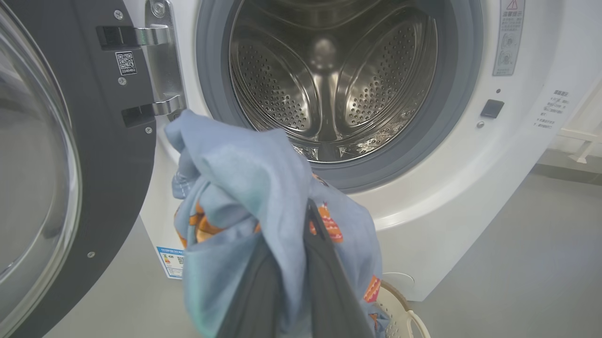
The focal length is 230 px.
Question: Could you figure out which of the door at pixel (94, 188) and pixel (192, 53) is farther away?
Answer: Pixel (192, 53) is farther.

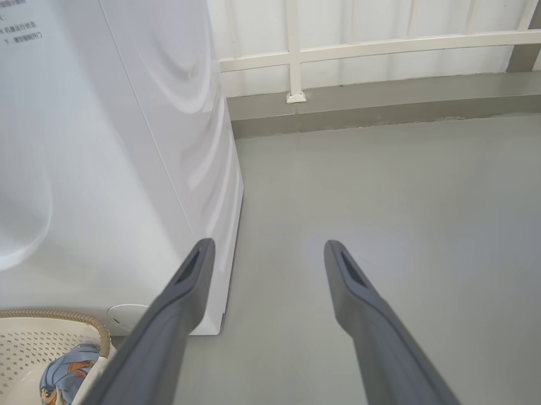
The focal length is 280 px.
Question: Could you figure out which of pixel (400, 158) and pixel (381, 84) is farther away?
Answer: Pixel (381, 84) is farther.

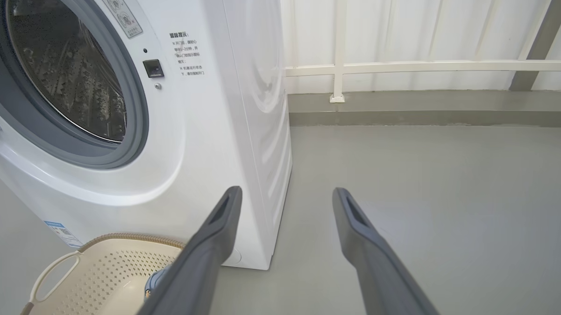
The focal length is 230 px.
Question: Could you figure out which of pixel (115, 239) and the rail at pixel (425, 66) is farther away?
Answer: The rail at pixel (425, 66) is farther.

